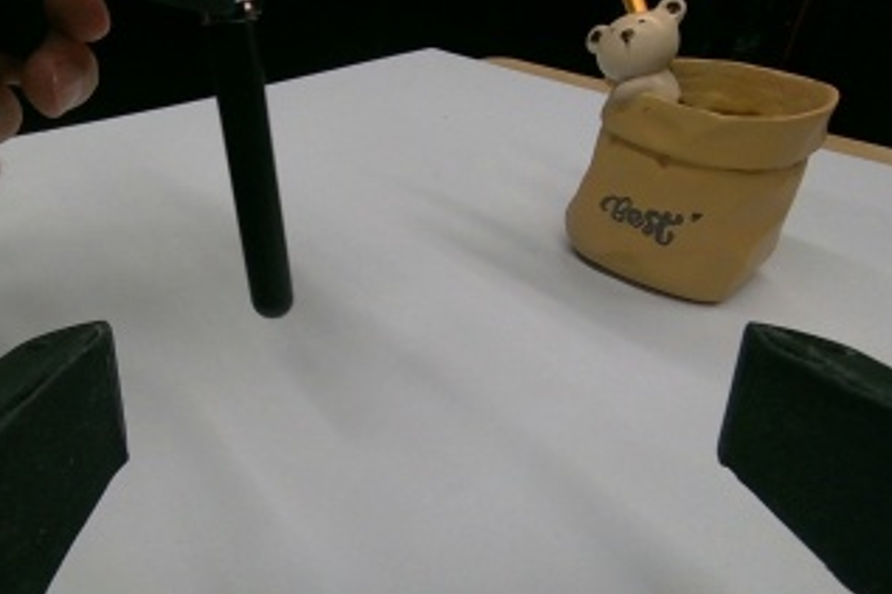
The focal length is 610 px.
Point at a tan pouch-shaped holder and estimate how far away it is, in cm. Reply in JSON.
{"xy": [679, 209], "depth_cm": 22.8}
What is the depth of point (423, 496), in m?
0.174
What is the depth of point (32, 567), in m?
0.069
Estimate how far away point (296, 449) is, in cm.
18.9
